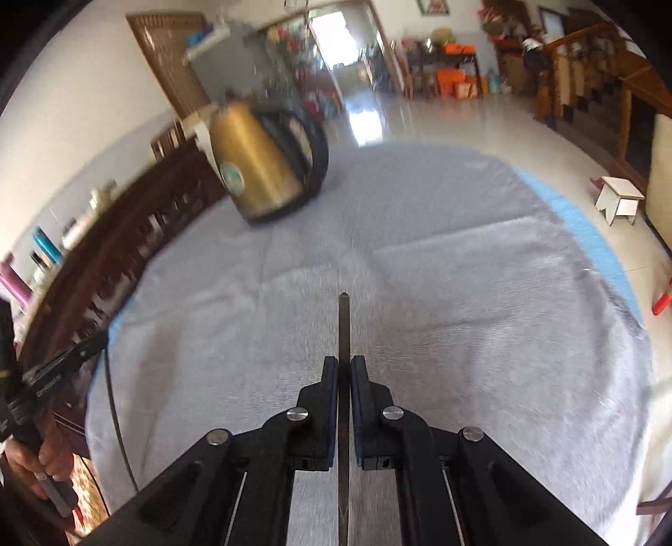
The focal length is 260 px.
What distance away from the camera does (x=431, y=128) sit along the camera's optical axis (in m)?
1.950

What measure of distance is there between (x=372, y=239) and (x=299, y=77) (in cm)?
434.2

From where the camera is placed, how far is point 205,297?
13.57 inches

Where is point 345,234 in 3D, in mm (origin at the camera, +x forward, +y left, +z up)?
(324, -7, 79)

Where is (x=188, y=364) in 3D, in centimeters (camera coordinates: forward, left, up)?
(27.5, 19.0, -8.6)

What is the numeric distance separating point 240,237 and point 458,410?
40.5 centimetres

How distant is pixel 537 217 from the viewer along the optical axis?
0.240m

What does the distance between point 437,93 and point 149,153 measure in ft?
12.378

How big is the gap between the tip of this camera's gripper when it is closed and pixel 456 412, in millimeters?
103

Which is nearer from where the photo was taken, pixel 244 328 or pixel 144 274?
pixel 244 328

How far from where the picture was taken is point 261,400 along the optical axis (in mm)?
219

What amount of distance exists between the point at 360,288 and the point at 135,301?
500 millimetres

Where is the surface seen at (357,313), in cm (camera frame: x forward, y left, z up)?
(24.6, -1.6, -1.6)

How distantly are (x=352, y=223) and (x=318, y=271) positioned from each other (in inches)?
3.48

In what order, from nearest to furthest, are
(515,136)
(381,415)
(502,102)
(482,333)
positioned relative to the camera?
(381,415) < (482,333) < (515,136) < (502,102)

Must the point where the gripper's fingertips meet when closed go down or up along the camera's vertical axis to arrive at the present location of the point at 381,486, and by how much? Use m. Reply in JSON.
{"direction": "down", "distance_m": 0.100}

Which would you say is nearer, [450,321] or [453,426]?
[453,426]

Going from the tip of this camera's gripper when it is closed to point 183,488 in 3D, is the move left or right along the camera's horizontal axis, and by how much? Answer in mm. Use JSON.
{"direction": "left", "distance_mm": 44}

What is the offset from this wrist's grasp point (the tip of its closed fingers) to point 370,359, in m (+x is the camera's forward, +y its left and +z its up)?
(0.083, -0.024, -0.017)

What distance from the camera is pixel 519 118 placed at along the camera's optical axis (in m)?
1.795

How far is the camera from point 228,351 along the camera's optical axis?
0.879 ft

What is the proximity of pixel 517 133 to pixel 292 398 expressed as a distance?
8.688 ft

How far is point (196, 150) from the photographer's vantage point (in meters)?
0.687

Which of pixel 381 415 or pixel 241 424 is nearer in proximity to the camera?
pixel 381 415

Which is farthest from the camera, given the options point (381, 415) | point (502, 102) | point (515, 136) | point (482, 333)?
point (502, 102)

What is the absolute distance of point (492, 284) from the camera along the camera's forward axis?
21.4 cm

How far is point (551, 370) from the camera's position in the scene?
5.89 inches
